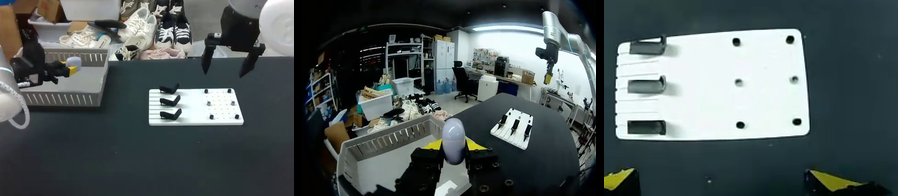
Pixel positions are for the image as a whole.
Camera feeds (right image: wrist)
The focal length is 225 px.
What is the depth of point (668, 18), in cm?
35.8
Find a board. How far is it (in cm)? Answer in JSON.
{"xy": [728, 91], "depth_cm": 32.3}
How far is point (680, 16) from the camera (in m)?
0.356
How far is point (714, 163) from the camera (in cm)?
32.0
